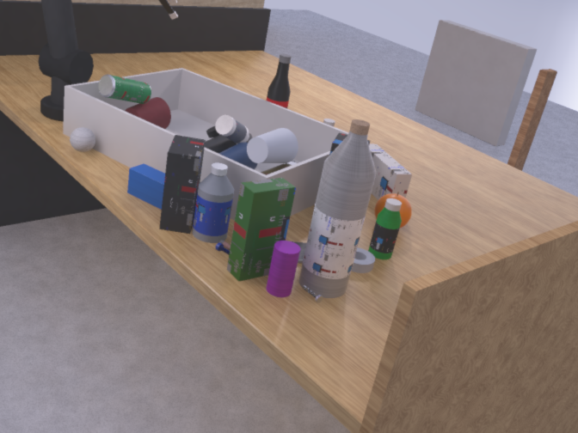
Q: Estimate the distance from the camera to the box at (259, 226). Roughly is fine. Say it as you would aloud.
A: One hundred sixteen centimetres.
Q: Give me the range from the camera to pixel (192, 192). Roughly is fine. Say it as you would aloud.
A: One hundred twenty-eight centimetres.
Q: How far are the bottle at (386, 230) and the box at (259, 226) from each other? Roughly is fine. Say it as you would aloud.
A: Thirty centimetres.
